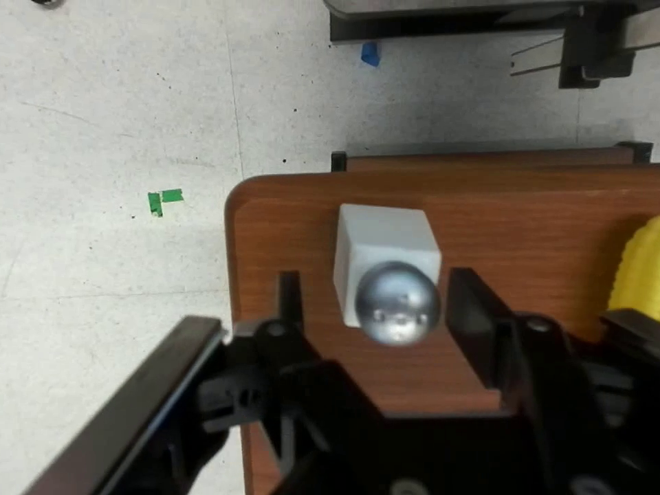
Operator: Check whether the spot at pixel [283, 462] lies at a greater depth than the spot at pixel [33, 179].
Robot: No.
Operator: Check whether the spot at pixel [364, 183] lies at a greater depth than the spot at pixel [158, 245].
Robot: No.
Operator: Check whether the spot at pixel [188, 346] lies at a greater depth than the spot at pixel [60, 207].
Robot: No.
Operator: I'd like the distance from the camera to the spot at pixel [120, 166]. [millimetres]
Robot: 988 mm.
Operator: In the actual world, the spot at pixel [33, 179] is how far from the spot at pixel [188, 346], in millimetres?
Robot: 1081 mm.
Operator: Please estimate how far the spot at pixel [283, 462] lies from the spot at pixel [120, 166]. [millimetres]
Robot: 987 mm.
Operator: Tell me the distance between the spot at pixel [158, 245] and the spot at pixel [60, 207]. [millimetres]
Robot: 222 mm.
